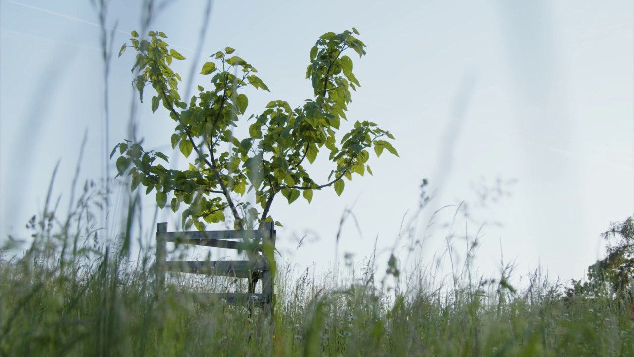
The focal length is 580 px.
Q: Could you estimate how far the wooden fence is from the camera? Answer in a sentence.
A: The camera is separated from the wooden fence by 16.1 ft.
